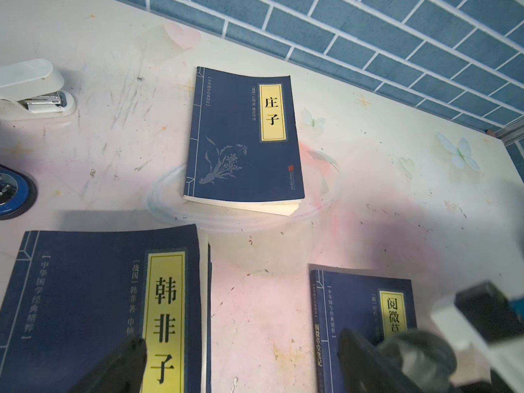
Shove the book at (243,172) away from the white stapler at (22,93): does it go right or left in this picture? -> Right
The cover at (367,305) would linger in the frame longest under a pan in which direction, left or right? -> Right
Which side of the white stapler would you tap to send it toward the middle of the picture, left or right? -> Left
